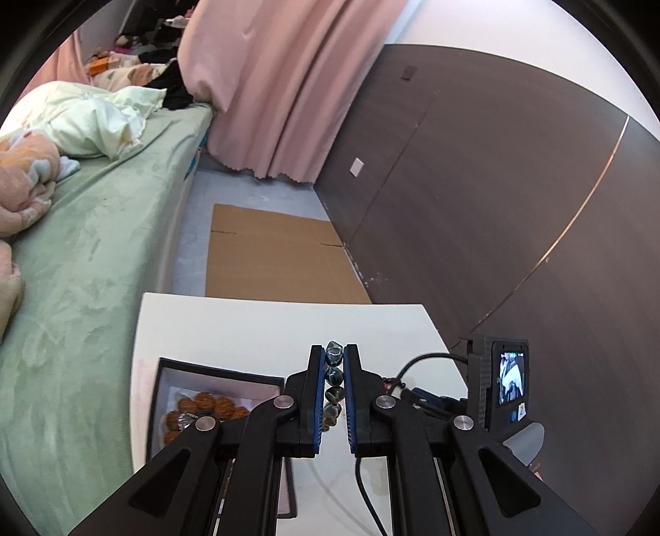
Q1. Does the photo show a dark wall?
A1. yep

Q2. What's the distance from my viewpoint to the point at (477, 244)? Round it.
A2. ~65 centimeters

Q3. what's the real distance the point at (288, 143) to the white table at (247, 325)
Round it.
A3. ~135 centimeters

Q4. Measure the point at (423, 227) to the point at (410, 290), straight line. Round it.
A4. ~23 centimeters

